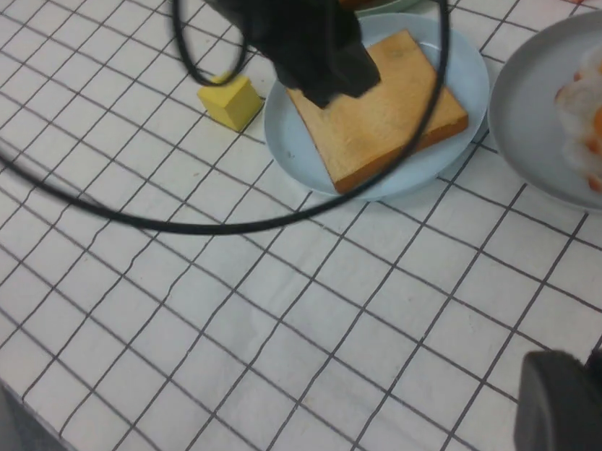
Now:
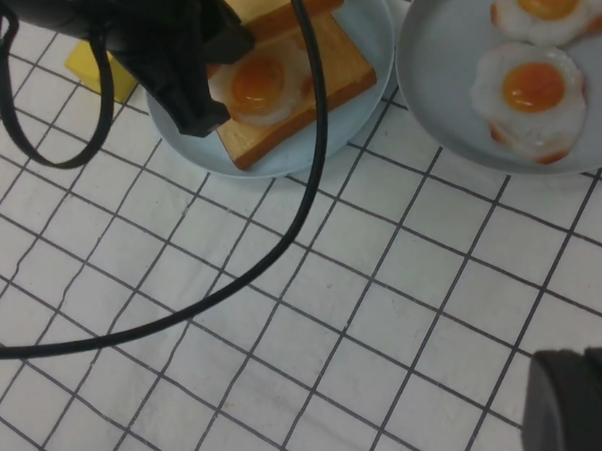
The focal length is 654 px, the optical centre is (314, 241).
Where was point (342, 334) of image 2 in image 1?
[420, 343]
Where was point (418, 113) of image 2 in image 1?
[506, 153]
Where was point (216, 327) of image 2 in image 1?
[303, 328]
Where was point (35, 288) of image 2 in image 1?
[144, 282]
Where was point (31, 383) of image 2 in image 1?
[131, 366]
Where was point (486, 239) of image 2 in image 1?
[561, 268]
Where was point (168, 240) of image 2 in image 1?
[266, 249]
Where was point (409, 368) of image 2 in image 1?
[481, 380]
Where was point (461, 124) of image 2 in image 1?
[543, 167]
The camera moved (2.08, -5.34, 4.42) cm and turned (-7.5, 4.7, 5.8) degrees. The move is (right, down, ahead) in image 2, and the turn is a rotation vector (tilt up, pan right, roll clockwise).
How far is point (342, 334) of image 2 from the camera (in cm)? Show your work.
Match in image 1: (420, 343)
Lens distortion: small
Without the rotation = (420, 343) rotated by (7.5, -4.7, -5.8) degrees = (370, 248)
Parallax in y = 248 - 334 = -86 px
Pixels from centre = 248 - 241 = 7 px
Depth = (focal length × move down - pixels from centre × move ahead) / parallax = (654 × (-5.34) - 7 × 4.42) / (-86) = (-3492.36 - 30.94) / (-86) = -3523.3 / (-86) = 41.0 cm
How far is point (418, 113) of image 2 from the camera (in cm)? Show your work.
Match in image 1: (506, 153)
Lens distortion: small
Without the rotation = (506, 153) rotated by (7.5, -4.7, -5.8) degrees = (439, 50)
Parallax in y = 50 - 113 = -63 px
Pixels from centre = 50 - 241 = -191 px
Depth = (focal length × move down - pixels from centre × move ahead) / parallax = (654 × (-5.34) - (-191) × 4.42) / (-63) = (-3492.36 - (-844.22)) / (-63) = -2648.14 / (-63) = 42.0 cm
